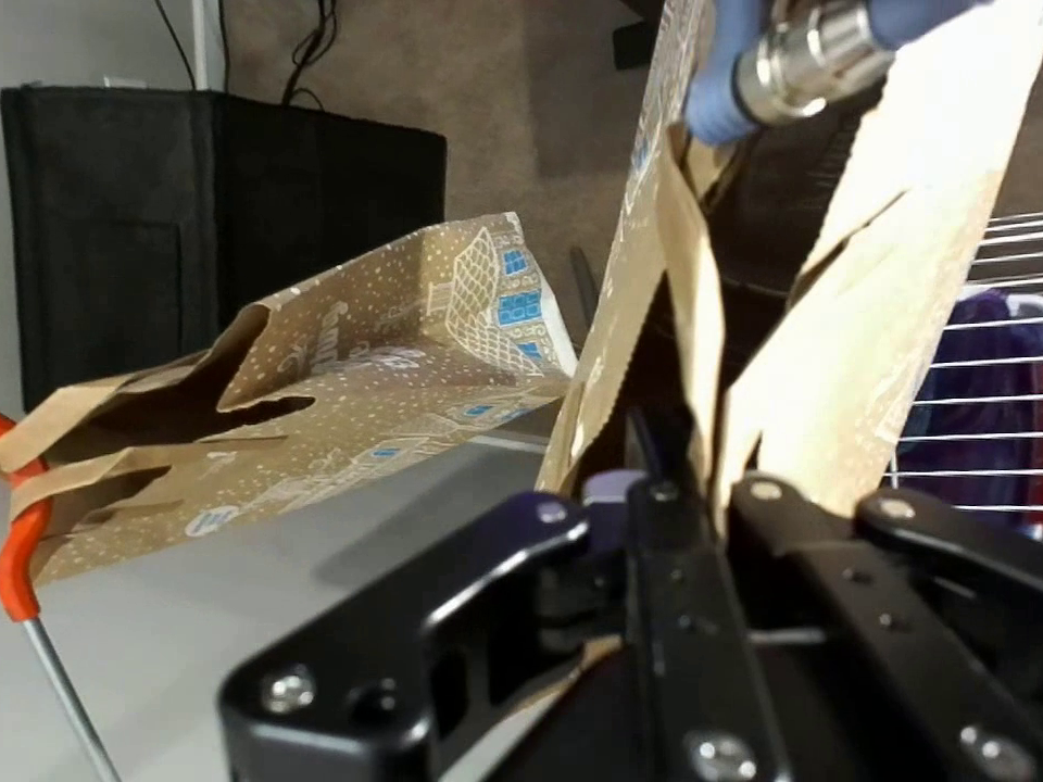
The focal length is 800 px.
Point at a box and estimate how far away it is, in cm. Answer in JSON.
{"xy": [111, 249], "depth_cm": 142.0}
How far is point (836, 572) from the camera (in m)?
0.10
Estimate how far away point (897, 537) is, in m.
0.12
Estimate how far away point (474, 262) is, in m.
0.66
